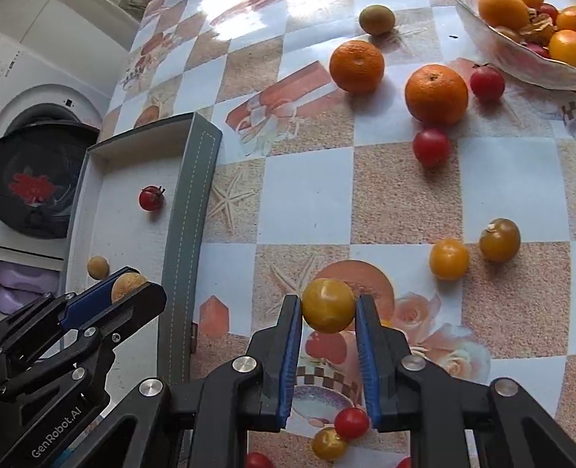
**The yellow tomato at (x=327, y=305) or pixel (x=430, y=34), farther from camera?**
Pixel (x=430, y=34)

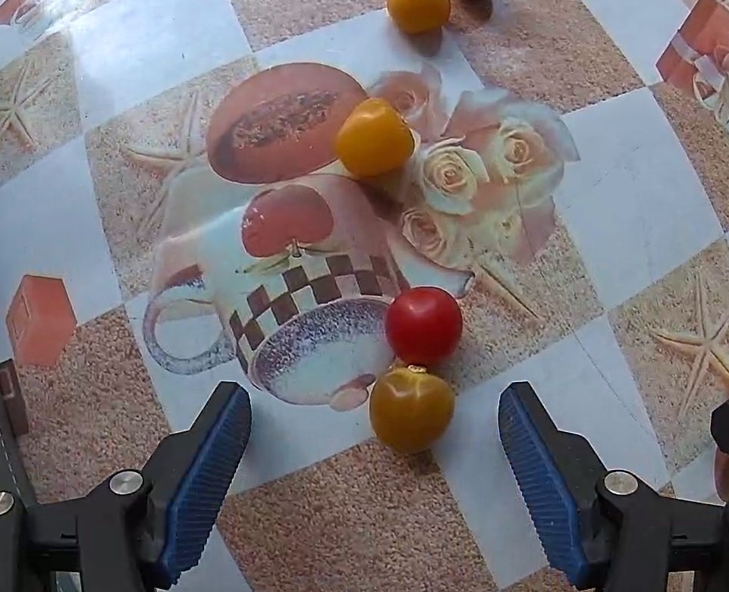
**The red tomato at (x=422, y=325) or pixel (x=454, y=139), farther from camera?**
Pixel (x=454, y=139)

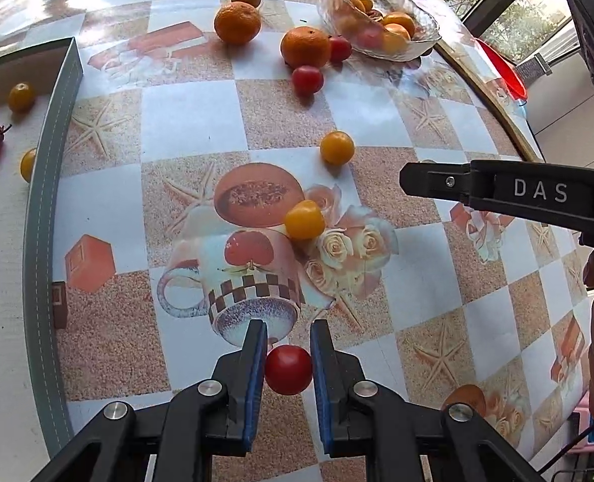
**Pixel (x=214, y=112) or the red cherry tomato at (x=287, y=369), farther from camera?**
Pixel (x=214, y=112)

